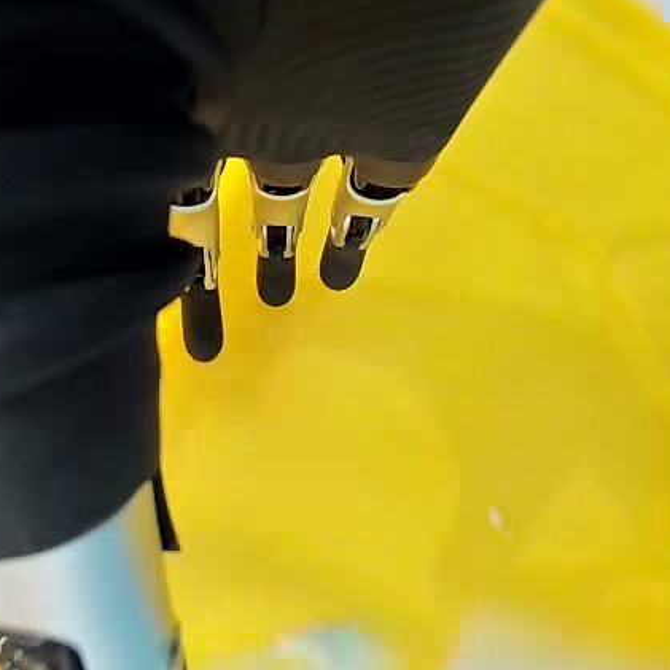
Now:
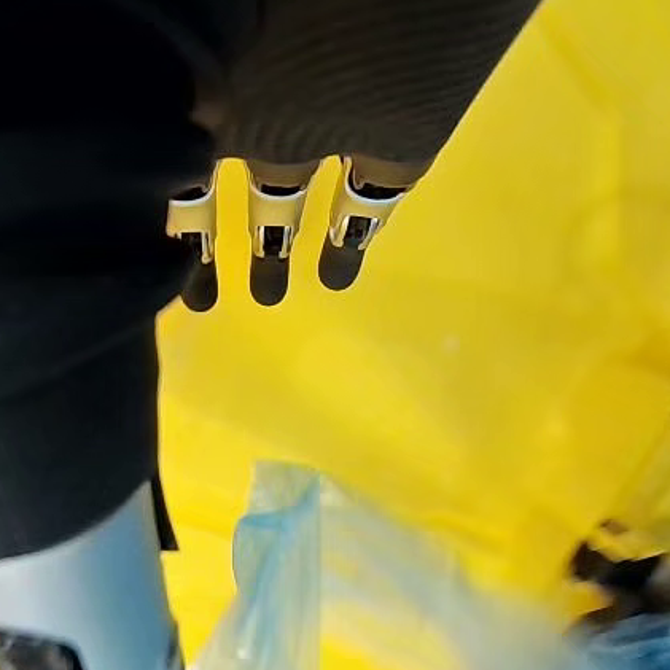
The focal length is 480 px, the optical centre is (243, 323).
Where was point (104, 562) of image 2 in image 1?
on the gripper
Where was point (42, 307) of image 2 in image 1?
on the gripper
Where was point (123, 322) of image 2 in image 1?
on the gripper
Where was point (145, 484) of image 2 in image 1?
on the gripper
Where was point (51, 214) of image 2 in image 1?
on the gripper
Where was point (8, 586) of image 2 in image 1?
on the gripper
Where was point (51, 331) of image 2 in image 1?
on the gripper
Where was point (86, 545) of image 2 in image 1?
on the gripper
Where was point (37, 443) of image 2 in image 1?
on the gripper
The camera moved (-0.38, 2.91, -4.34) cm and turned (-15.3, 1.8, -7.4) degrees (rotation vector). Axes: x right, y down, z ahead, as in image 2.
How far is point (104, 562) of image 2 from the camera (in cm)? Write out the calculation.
In image 1: it moves with the camera, so can't triangulate
Depth ≈ 6.4 cm
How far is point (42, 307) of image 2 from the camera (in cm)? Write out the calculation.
In image 1: it moves with the camera, so can't triangulate
Depth ≈ 5.0 cm
